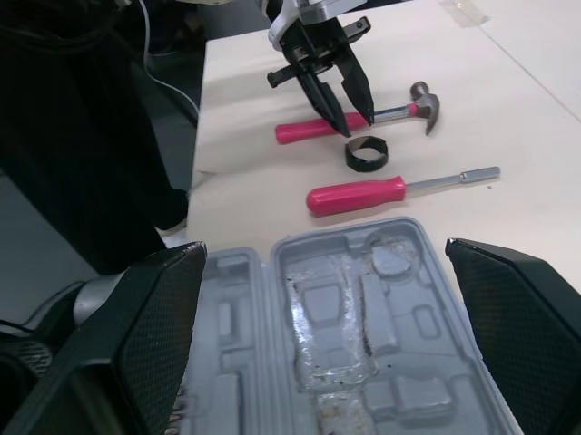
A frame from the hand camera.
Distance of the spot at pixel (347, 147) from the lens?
14.2 inches
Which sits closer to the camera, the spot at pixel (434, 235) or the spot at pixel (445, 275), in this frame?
The spot at pixel (445, 275)
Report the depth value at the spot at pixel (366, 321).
9.7 inches
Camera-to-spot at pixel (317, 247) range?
11.6 inches
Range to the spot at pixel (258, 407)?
8.5 inches
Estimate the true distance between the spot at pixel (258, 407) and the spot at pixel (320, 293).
3.5 inches
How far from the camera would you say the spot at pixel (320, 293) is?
10.6 inches
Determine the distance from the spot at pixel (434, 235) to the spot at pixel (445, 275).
1.9 inches
